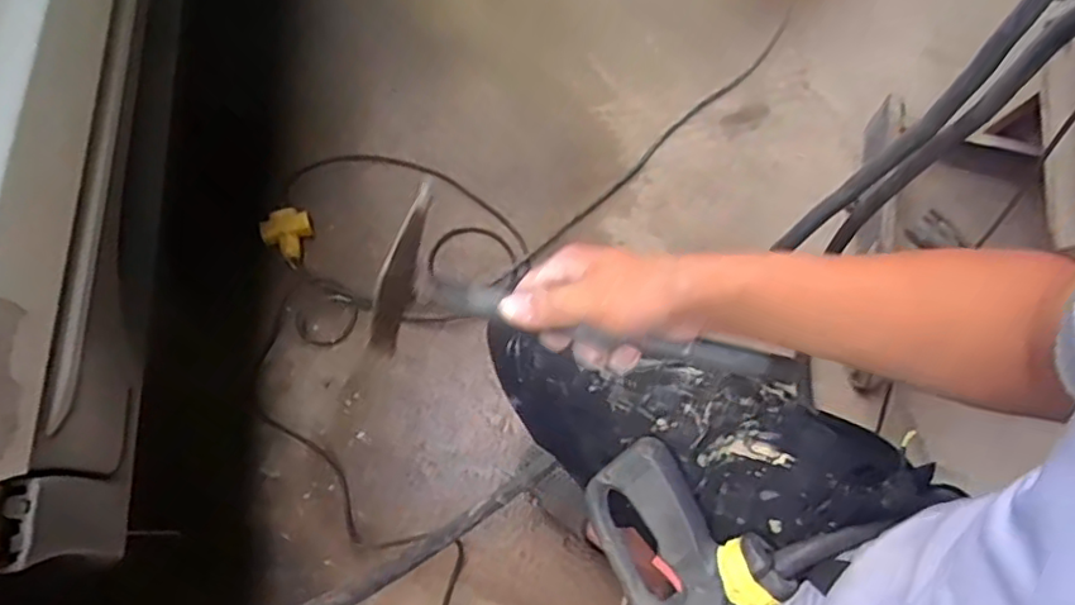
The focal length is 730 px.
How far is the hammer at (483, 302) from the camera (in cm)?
49.3
